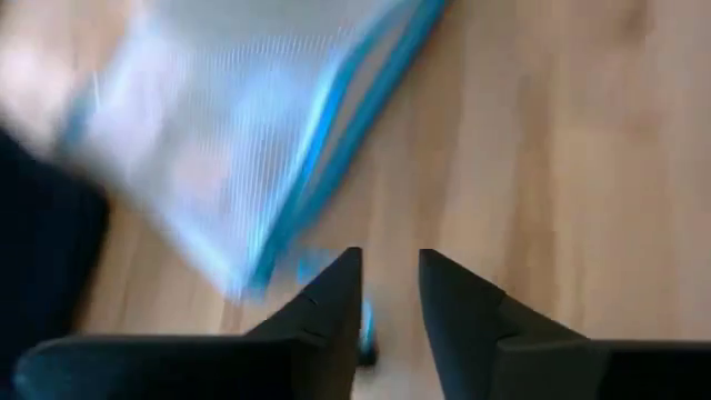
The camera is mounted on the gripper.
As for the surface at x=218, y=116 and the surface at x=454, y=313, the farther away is the surface at x=218, y=116.
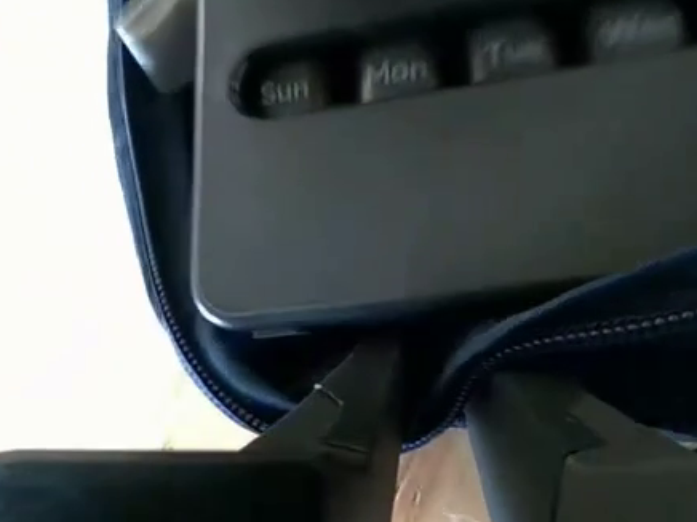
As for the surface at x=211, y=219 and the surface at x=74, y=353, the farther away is the surface at x=74, y=353.
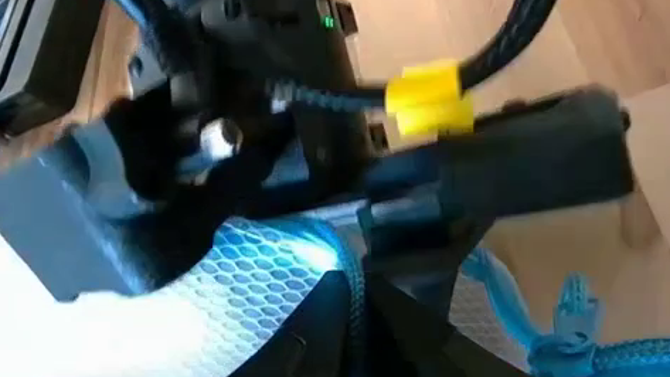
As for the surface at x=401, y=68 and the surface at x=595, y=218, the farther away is the surface at x=401, y=68.
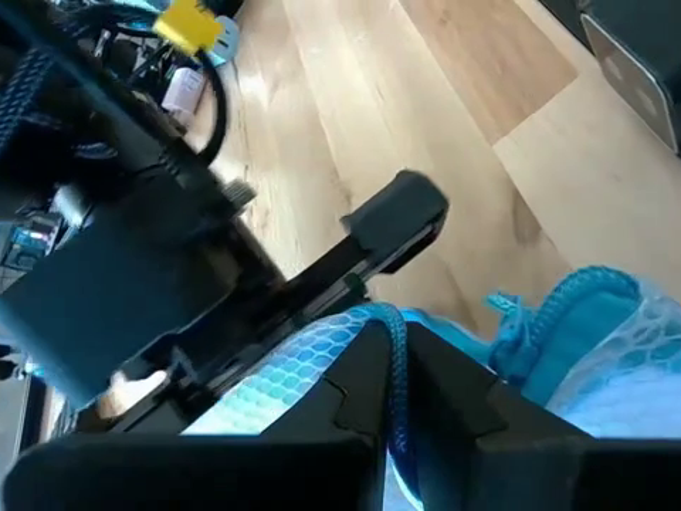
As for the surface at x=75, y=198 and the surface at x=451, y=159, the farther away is the surface at x=451, y=159.
